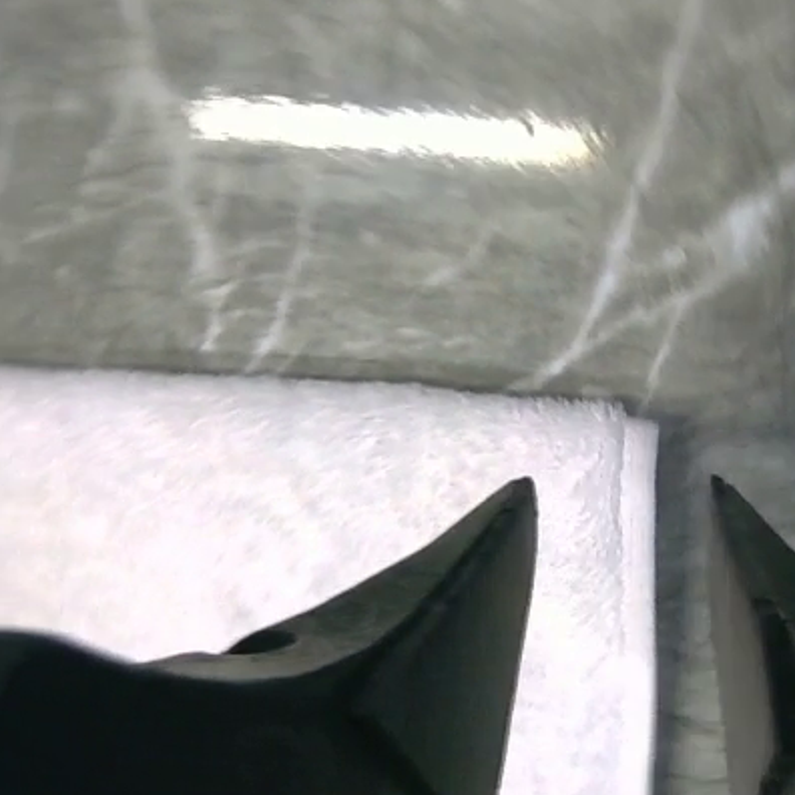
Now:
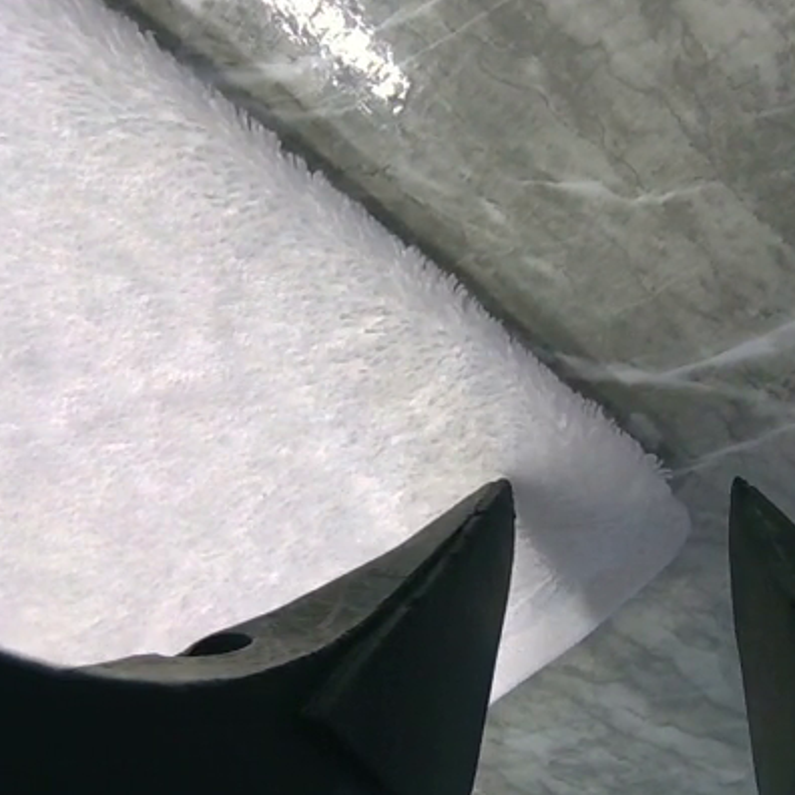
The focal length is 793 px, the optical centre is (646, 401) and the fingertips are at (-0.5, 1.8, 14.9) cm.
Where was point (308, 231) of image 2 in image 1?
[307, 406]
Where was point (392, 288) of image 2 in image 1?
[368, 405]
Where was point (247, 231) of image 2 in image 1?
[276, 426]
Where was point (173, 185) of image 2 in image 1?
[230, 431]
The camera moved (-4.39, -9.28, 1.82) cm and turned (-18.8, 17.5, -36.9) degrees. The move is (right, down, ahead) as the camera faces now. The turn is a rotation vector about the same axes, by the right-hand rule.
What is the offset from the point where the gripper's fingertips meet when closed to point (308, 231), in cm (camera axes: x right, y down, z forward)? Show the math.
In image 1: (307, 406)
Lens distortion: small
Without the rotation = (307, 406) rotated by (18.8, -17.5, 36.9) degrees = (111, -250)
Disparity in y = -250 - 231 = -481 px
Pixels from centre = -250 - 401 = -651 px
Depth = (focal length * move down - pixels from centre * move ahead) / disparity = (793 * (-9.28) - (-651) * 1.82) / (-481) = (-7359.04 - (-1184.82)) / (-481) = -6174.22 / (-481) = 12.8 cm
Right of the camera = (x - centre x) * depth / focal length = (308 - 646) * 12.8 / 793 = -5.5 cm
Down from the camera = (y - centre y) * depth / focal length = (231 - 401) * 12.8 / 793 = -2.7 cm
Offset = (right, down, depth) - fingertips = (-5.5, -2.7, 12.8) - (-0.5, 1.8, 14.9) = (-5.0, -4.5, -2.1) cm
Between the fingers? no
